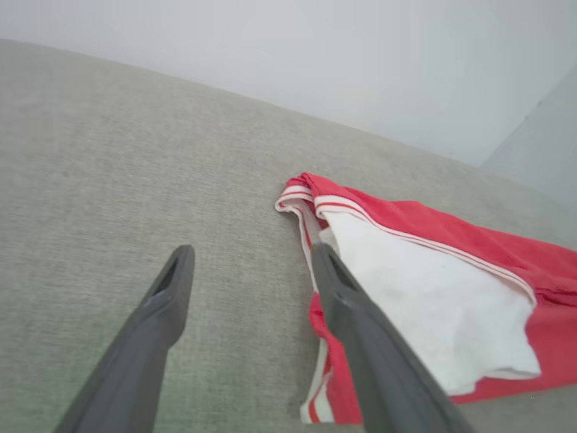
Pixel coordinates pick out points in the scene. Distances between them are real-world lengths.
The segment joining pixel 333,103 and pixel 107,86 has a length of 41.6 centimeters.
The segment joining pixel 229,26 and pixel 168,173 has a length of 36.2 centimeters.
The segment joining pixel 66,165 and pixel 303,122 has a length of 27.5 centimeters.
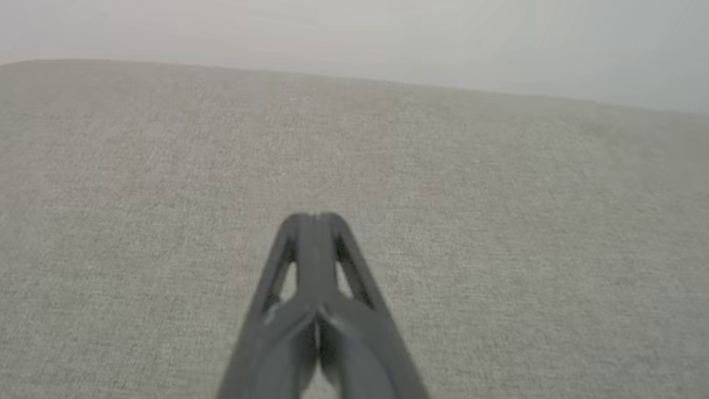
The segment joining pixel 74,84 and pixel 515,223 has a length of 38.4 centimeters.
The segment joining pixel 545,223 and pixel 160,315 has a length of 22.3 centimeters.
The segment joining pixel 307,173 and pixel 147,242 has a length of 11.1 centimeters.
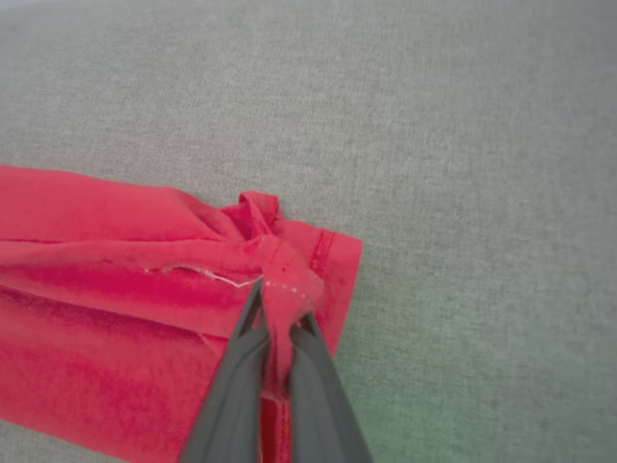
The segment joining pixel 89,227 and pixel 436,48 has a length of 23.0 centimeters.
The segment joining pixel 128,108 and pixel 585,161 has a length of 26.4 centimeters.
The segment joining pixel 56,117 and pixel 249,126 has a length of 14.3 centimeters.
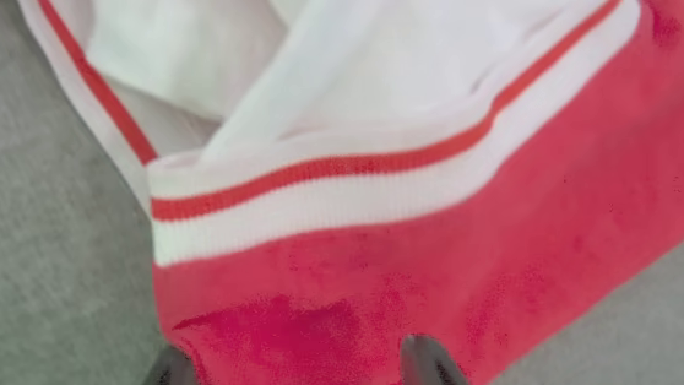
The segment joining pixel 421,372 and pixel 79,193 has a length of 7.2 centimeters.
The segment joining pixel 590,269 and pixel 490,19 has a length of 8.6 centimeters.
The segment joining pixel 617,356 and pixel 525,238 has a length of 6.1 centimeters.
